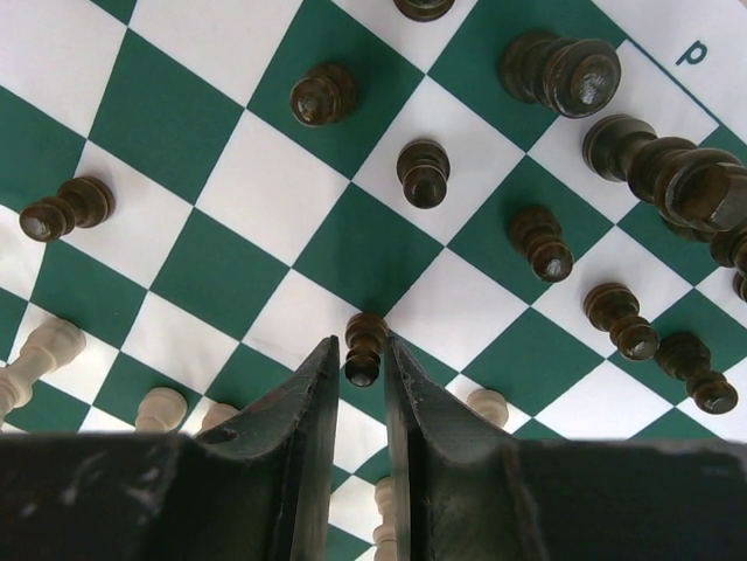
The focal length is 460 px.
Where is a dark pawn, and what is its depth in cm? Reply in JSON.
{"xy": [84, 201], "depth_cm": 13.8}
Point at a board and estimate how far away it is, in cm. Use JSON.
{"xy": [260, 228], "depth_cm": 15.0}
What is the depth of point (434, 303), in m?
0.159
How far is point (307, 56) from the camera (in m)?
0.125
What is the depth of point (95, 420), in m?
0.200
